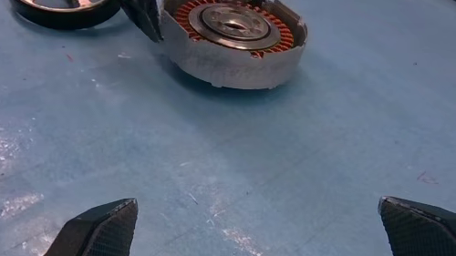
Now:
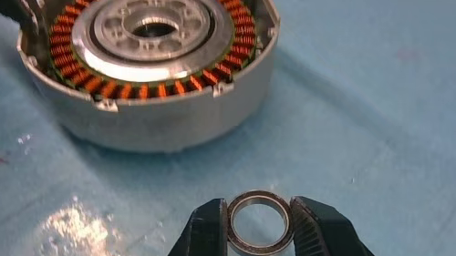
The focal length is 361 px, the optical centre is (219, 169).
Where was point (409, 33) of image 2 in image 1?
[429, 157]
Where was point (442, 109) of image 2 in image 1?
out of view
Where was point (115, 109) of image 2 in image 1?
moved
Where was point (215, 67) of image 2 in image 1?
moved
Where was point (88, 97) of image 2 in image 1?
moved
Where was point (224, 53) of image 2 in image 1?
moved
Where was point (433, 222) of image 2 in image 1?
out of view
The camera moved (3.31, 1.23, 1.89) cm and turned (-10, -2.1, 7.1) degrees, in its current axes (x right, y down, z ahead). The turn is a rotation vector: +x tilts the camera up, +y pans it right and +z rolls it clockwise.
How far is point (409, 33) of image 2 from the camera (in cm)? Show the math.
Match in image 1: (429, 157)
Lens distortion: small
With the camera's turn undone = (429, 157) rotated by (10, 2.1, -7.1) degrees = (446, 64)
Parallax in x = 446 − 409 = 37 px
Pixels from centre = 446 − 219 = 227 px
Depth = (focal length × move right − pixels from centre × move ahead) ÷ parallax = (361 × 3.31 − 227 × 1.89) ÷ 37 = (1194.91 − 429.03) ÷ 37 = 765.88 ÷ 37 = 20.7 cm
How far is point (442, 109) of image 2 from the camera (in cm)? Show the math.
Match in image 1: out of view, so can't triangulate
Estimated depth ≈ 17.0 cm
